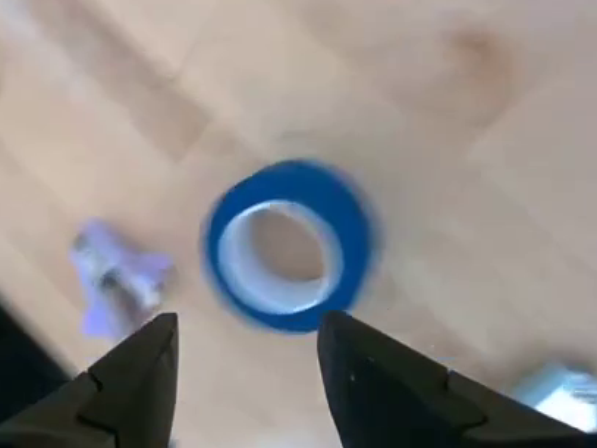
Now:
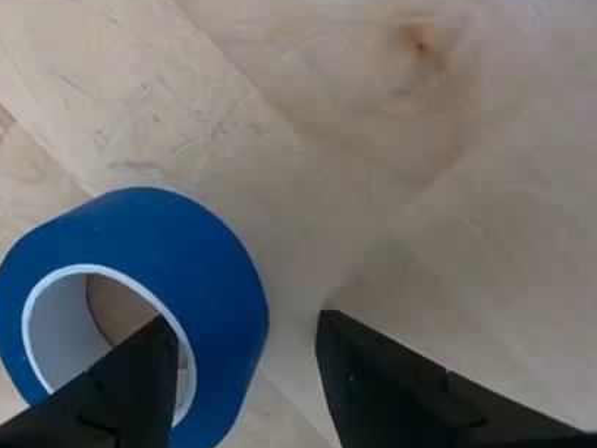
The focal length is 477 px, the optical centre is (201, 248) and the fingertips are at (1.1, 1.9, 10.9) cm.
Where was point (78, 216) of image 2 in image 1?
[257, 178]
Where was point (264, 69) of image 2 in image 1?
[372, 70]
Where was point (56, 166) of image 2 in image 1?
[239, 143]
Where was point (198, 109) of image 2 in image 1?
[331, 97]
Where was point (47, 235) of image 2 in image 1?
[238, 192]
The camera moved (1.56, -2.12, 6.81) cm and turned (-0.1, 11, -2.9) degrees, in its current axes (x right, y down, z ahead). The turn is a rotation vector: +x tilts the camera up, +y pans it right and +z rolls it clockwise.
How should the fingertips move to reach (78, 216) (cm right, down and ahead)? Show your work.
Same point in image 1: (257, 178)
Lens distortion: small
Corrected for the turn = (257, 178) rotated by (0.1, -11, 2.9) degrees = (169, 178)
Shift in x = 169 - 78 = 91 px
Pixels from centre = 169 - 201 = -32 px
Depth = (focal length * move right - pixels from centre * move ahead) / shift = (477 * 1.56 - (-32) * 6.81) / 91 = (744.12 - (-217.92)) / 91 = 962.04 / 91 = 10.6 cm
Right of the camera = (x - centre x) * depth / focal length = (78 - 201) * 10.6 / 477 = -2.7 cm
Down from the camera = (y - centre y) * depth / focal length = (216 - 248) * 10.6 / 477 = -0.7 cm
From the fingertips = (right, down, depth) - fingertips = (-2.7, -0.7, 10.6) - (1.1, 1.9, 10.9) = (-3.8, -2.6, -0.3) cm
Between the fingers? no
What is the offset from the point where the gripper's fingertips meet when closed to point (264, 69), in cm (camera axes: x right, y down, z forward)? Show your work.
Same point in image 1: (372, 70)
Lens distortion: small, but the parallax is too slight for a reliable depth
Depth ≈ 9.0 cm
Right of the camera = (x - centre x) * depth / focal length = (264 - 201) * 9.0 / 477 = 1.2 cm
Down from the camera = (y - centre y) * depth / focal length = (69 - 248) * 9.0 / 477 = -3.4 cm
From the fingertips = (right, down, depth) - fingertips = (1.2, -3.4, 9.0) - (1.1, 1.9, 10.9) = (0.1, -5.3, -1.9) cm
Between the fingers? no
